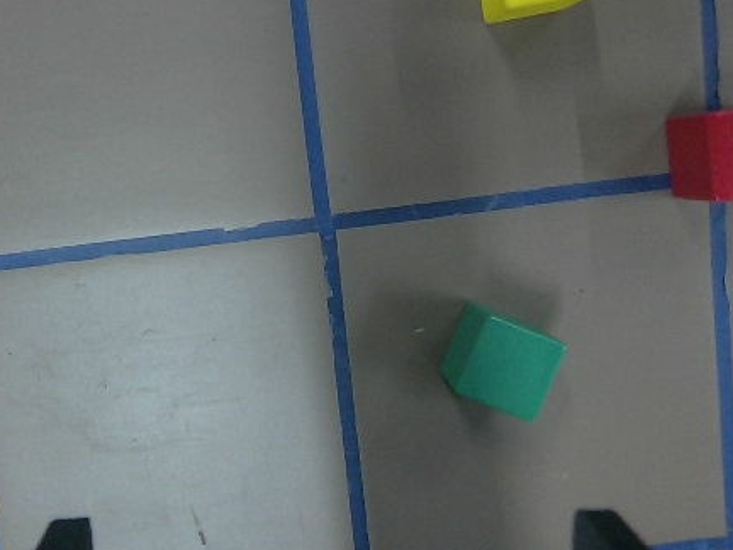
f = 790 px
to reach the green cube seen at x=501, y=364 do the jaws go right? Yes.
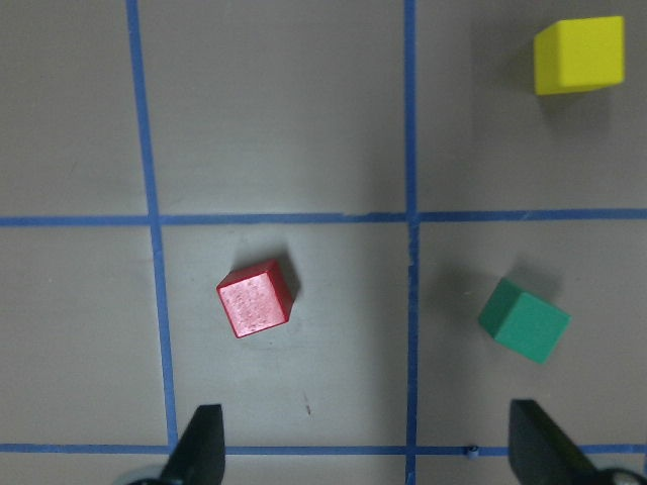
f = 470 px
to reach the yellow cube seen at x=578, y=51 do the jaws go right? Yes.
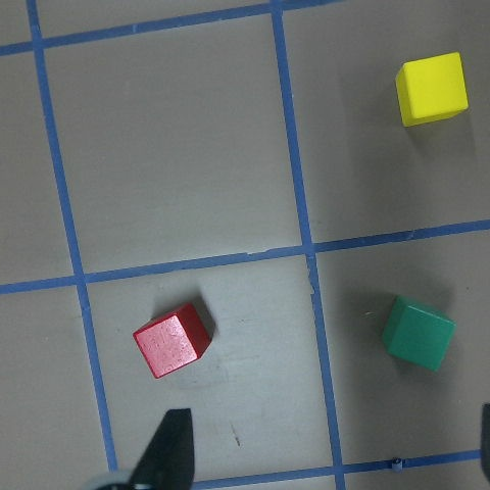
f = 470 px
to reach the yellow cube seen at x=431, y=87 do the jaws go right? Yes.
